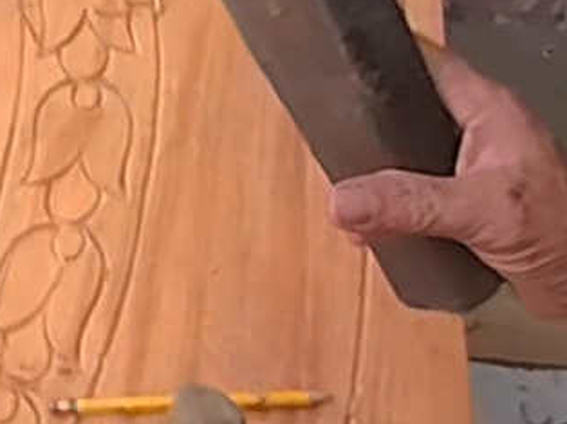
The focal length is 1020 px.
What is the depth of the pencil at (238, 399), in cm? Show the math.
Edge pixels: (50, 409), (328, 399)
Physical size across the line of sight: about 14.7 cm
Size in pixels = sqrt((328 - 50)^2 + (409 - 399)^2) = 278 px
Distance = focal length * physical size / size in pixels = 1020 * 14.7 / 278 = 53.9 cm
